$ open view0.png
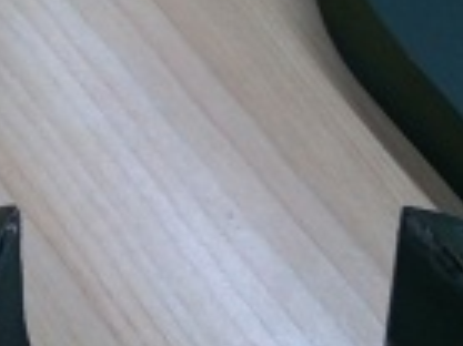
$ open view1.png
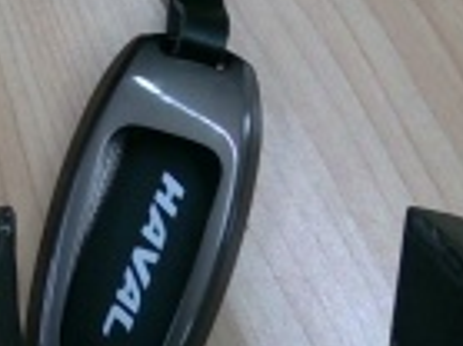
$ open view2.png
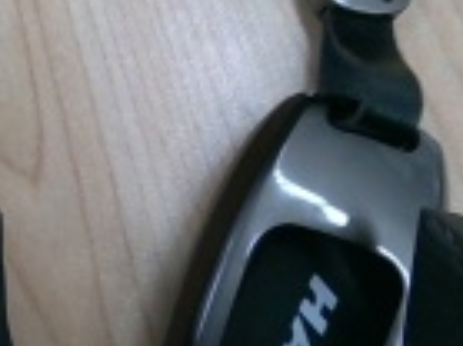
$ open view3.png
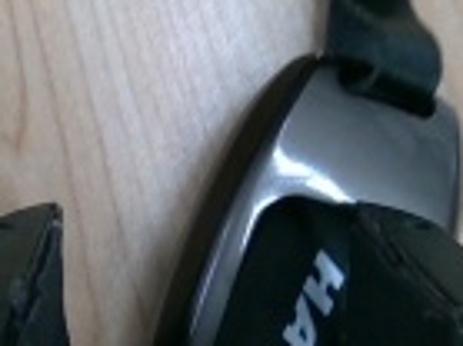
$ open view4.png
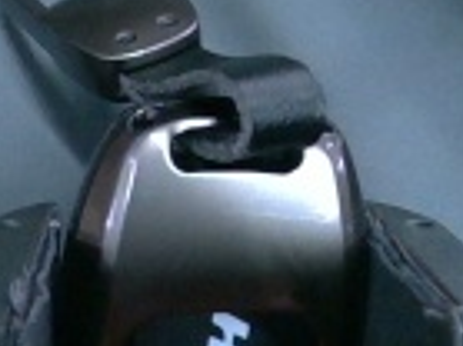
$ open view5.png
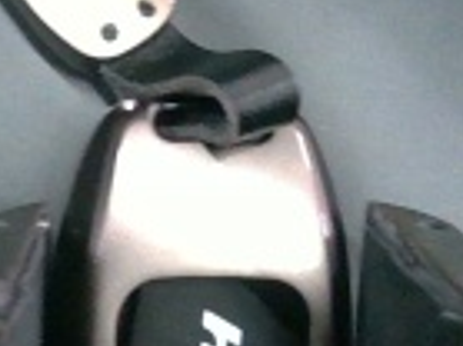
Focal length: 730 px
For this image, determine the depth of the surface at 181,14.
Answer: The estimated depth of the surface at 181,14 from the camera is 4.6 inches.
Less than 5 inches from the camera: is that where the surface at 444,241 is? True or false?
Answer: True.
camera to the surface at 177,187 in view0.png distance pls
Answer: The surface at 177,187 in view0.png has a depth from the camera of 8.6 inches.
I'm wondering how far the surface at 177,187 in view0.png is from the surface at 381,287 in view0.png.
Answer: The distance from the surface at 381,287 in view0.png to the surface at 177,187 in view0.png is 2.6 inches.
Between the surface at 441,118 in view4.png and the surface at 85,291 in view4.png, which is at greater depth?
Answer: Of the surface at 441,118 in view4.png and the surface at 85,291 in view4.png, the one sitting further away is the surface at 441,118 in view4.png.
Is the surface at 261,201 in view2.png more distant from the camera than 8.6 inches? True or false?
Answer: False.
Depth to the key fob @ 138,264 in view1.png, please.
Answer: Looking through the camera, the key fob @ 138,264 in view1.png is about 6.1 inches away.
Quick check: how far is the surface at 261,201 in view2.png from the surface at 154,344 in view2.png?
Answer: Taking depth into account, the surface at 261,201 in view2.png and the surface at 154,344 in view2.png are 1.4 inches apart.
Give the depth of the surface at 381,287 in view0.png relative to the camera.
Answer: The camera is separated from the surface at 381,287 in view0.png by 8.6 inches.
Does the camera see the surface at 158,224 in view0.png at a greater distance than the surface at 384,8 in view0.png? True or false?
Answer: False.
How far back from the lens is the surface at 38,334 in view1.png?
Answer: The surface at 38,334 in view1.png appears at a camera distance of 5.7 inches.
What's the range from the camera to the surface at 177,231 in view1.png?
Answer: The z-distance from the camera to the surface at 177,231 in view1.png is 6.2 inches.
